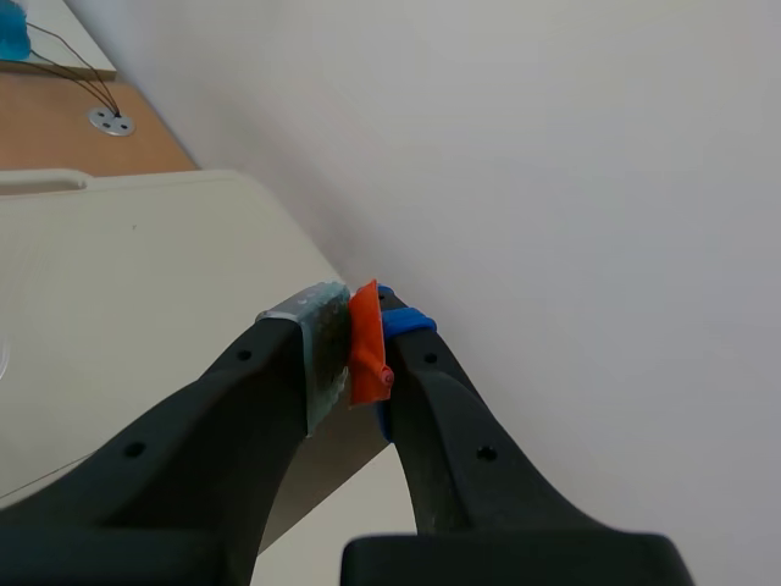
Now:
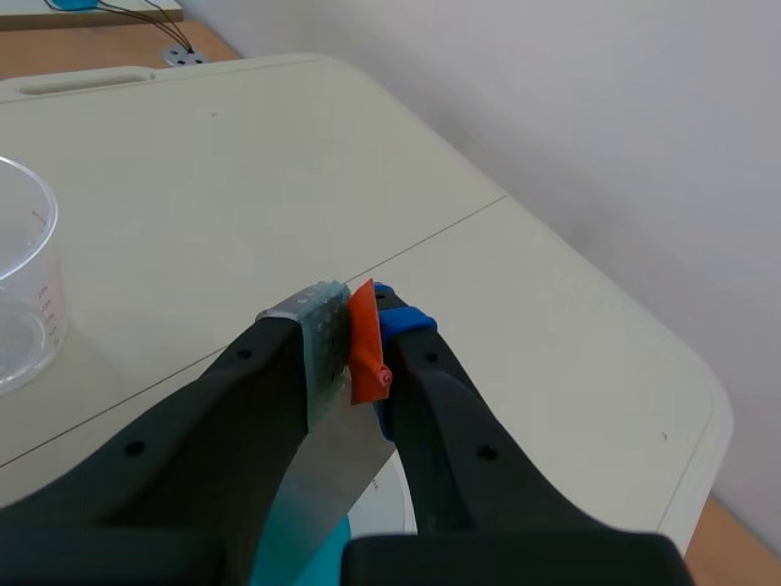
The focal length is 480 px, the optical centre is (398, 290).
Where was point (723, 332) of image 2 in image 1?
[522, 438]
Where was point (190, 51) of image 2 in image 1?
[117, 115]
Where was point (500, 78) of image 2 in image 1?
[384, 213]
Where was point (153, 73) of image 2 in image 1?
[85, 181]
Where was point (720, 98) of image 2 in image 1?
[529, 271]
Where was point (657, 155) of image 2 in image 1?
[487, 300]
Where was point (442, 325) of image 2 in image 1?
hidden
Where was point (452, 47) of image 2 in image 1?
[349, 178]
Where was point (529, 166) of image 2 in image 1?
[397, 284]
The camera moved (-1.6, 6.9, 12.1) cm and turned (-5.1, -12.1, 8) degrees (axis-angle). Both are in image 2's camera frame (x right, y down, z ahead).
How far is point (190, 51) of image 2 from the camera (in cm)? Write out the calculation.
Same point in image 1: (117, 115)
Lens distortion: small
With the camera's turn undone = (117, 115) rotated by (5.1, 12.1, -8) degrees = (211, 117)
Parallax in y = 117 - 51 = 66 px
Pixels from centre = 117 - 290 = -173 px
Depth = (focal length * move down - pixels from centre * move ahead) / parallax = (480 * 6.9 - (-173) * 12.1) / 66 = (3312 - (-2093.3)) / 66 = 5405.3 / 66 = 81.9 cm
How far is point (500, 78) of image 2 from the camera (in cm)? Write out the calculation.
Same point in image 1: (384, 213)
Lens distortion: small
With the camera's turn undone = (384, 213) rotated by (5.1, 12.1, -8) degrees = (473, 163)
Parallax in y = 163 - 78 = 85 px
Pixels from centre = 163 - 290 = -127 px
Depth = (focal length * move down - pixels from centre * move ahead) / parallax = (480 * 6.9 - (-127) * 12.1) / 85 = (3312 - (-1536.7)) / 85 = 4848.7 / 85 = 57.0 cm
